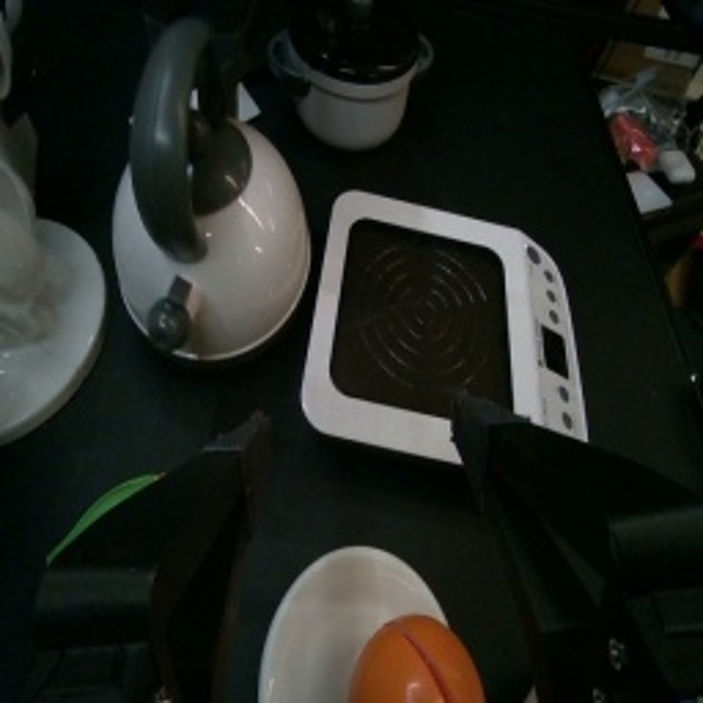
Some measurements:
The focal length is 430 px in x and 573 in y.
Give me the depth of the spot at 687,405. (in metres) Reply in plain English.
The spot at 687,405 has a depth from the camera of 0.325 m.

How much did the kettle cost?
Can't tell from the photo

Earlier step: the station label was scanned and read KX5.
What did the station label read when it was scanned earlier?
KX5

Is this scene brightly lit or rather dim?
It is rather dim, with dark areas around the edges of the photo.

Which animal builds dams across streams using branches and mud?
The beaver

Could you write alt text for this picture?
A gripper reaches over a dark tabletop with a white kettle, a portable cooktop, a lidded pot and an orange object on a pale dish.

